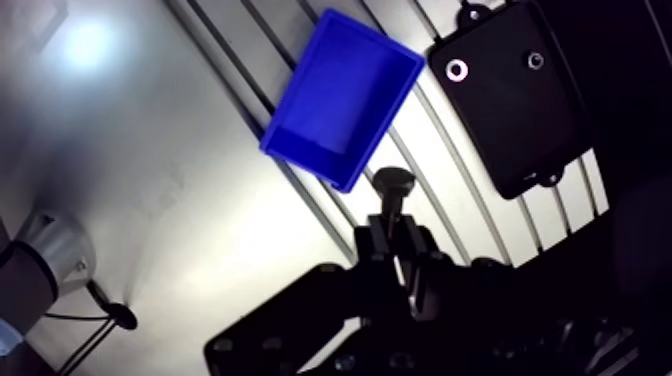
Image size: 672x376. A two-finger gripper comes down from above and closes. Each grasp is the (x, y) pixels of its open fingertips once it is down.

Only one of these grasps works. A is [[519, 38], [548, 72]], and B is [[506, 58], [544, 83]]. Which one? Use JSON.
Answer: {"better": "A", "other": "slips"}

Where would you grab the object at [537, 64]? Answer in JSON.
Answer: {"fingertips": [[528, 77], [533, 42]]}

